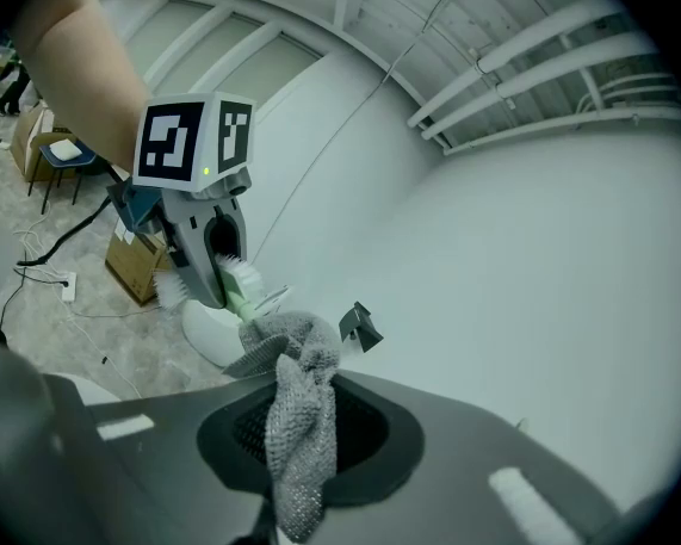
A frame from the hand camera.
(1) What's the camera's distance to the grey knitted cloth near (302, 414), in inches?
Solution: 2.4 in
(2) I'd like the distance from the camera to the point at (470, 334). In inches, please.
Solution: 16.6 in
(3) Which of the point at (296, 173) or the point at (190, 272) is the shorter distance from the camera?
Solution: the point at (190, 272)
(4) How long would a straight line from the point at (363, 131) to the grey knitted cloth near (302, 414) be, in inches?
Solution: 76.4 in
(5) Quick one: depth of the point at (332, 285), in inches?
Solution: 56.2 in
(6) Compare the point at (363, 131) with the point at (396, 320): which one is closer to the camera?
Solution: the point at (396, 320)
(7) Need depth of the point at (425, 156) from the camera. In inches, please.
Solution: 61.3 in
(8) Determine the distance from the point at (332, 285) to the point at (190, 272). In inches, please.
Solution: 51.6 in
